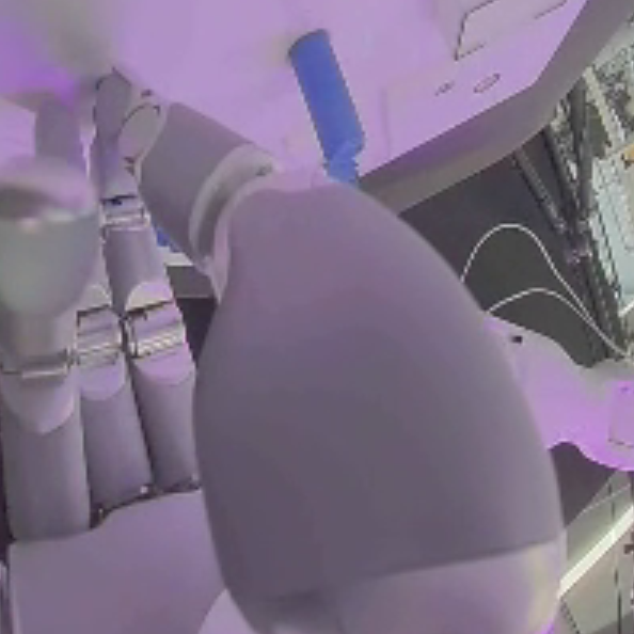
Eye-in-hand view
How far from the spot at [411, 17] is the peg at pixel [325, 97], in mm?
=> about 76 mm
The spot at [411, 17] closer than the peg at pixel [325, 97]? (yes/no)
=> no
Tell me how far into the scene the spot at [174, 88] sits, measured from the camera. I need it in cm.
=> about 14 cm
